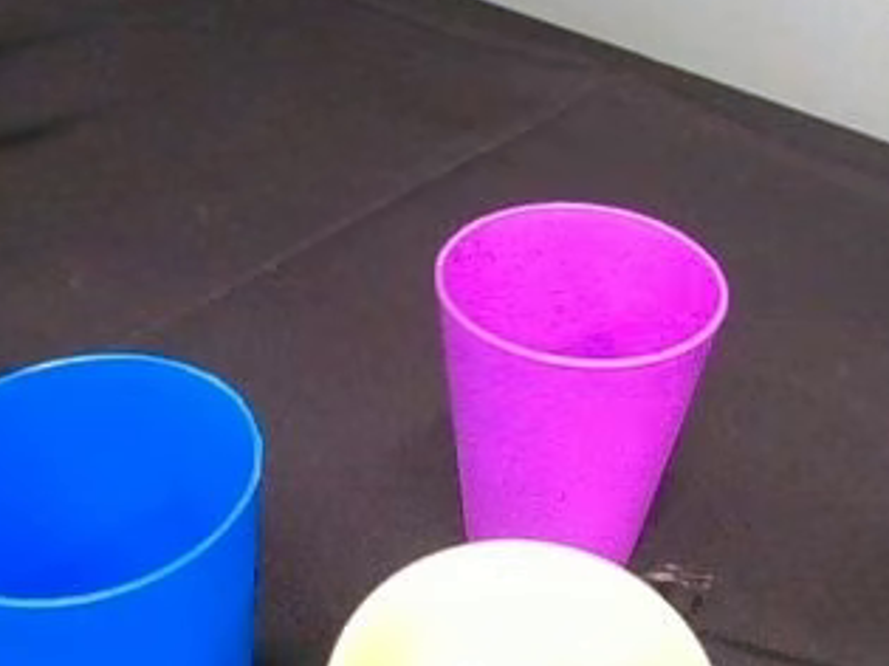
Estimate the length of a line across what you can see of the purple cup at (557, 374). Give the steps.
Actual size ≈ 5.4 cm
Edges: (447, 357), (692, 396)
Apparent size = sqrt((692 - 447)^2 + (396 - 357)^2) = 248 px
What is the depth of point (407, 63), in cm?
52.7
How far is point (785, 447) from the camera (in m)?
0.327
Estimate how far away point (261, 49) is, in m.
0.534
